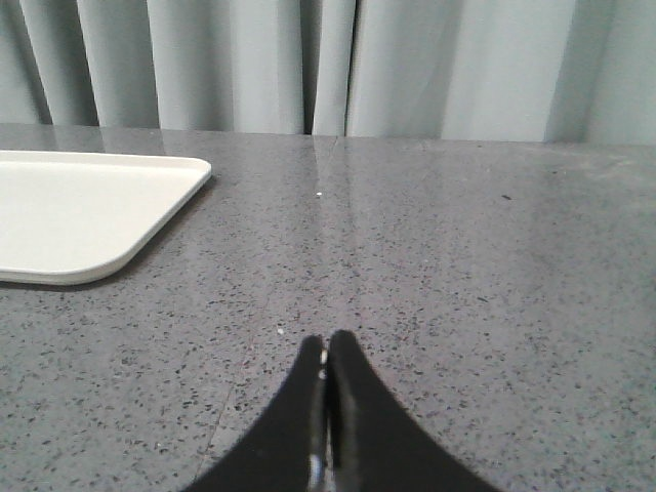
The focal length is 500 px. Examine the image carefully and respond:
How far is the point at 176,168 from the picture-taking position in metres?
0.48

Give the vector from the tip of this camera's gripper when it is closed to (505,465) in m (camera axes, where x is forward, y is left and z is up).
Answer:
(0.072, -0.064, -0.054)

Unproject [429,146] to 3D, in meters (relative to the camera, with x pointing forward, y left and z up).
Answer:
(0.576, -0.120, 0.100)

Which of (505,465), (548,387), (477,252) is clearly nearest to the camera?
(505,465)

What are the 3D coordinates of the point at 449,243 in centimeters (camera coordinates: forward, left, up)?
(35.4, -8.7, -0.6)

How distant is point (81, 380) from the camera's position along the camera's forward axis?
22.9cm

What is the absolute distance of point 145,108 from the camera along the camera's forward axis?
2.221 ft

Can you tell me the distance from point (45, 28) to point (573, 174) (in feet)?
2.06

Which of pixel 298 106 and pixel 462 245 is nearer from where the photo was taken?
pixel 462 245

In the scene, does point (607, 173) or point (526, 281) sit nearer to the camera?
point (526, 281)

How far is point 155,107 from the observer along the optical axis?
68.2 cm

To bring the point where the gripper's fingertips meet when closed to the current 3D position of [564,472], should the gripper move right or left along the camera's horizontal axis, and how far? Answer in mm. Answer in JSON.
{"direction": "right", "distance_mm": 85}

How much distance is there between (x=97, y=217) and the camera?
38.7cm

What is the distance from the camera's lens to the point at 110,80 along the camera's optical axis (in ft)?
2.12

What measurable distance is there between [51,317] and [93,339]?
3.6 centimetres

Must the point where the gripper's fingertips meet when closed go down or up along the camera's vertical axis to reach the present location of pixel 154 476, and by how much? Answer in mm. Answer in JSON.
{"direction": "down", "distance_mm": 56}

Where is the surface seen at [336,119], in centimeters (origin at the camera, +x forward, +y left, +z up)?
(61.8, -1.4, 14.1)

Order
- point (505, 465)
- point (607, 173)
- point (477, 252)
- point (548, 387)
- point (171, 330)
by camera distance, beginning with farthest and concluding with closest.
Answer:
point (607, 173), point (477, 252), point (171, 330), point (548, 387), point (505, 465)

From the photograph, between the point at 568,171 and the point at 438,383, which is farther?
the point at 568,171

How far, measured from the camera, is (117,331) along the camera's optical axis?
262mm

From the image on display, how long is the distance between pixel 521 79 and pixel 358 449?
0.58 meters

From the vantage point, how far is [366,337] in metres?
0.26

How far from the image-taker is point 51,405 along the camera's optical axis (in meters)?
0.22

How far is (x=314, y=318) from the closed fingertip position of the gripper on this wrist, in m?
0.16

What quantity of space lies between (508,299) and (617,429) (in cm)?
9.5

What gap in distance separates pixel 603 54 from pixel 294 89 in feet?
1.15

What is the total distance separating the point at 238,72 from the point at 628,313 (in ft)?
1.64
